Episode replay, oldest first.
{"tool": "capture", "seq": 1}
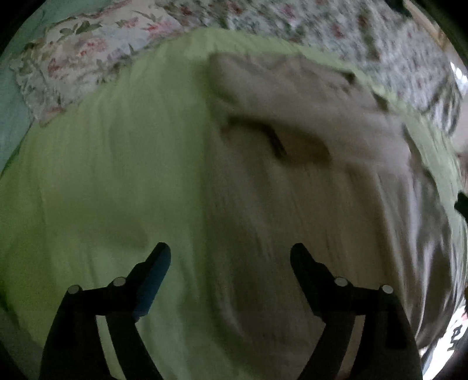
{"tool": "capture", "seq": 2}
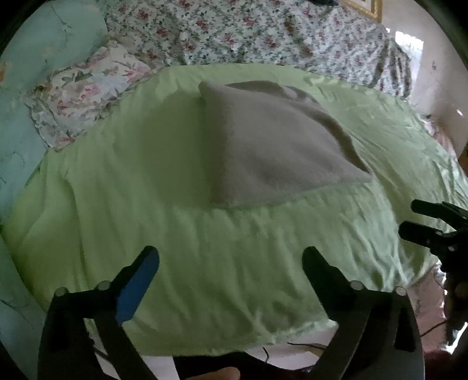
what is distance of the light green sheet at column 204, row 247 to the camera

7.2 in

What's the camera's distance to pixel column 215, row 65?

19.2 in

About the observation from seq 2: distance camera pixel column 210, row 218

8.0 in

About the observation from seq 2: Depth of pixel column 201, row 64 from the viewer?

20.1 in

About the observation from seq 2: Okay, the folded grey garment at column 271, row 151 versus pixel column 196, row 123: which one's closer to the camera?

the folded grey garment at column 271, row 151

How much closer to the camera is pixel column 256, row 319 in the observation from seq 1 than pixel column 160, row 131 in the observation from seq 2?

8.0 in

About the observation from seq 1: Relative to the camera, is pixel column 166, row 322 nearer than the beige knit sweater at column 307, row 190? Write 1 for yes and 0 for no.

1

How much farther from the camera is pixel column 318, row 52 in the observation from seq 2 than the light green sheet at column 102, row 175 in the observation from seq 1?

11.9 in

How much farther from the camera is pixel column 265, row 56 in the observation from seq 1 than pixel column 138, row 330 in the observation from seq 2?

6.0 in

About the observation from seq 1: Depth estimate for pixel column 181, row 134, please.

7.2 in

